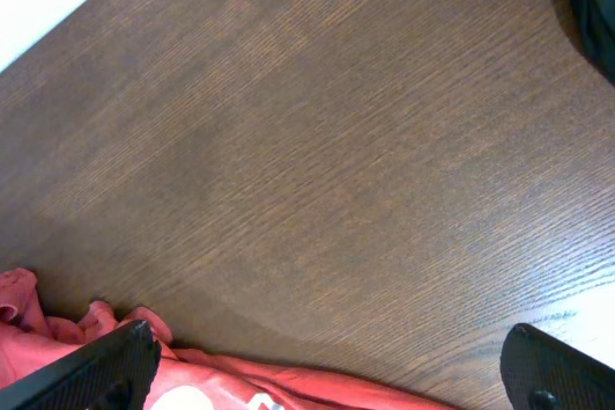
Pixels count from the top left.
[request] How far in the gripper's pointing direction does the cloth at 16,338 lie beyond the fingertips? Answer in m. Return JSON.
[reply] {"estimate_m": 0.143}
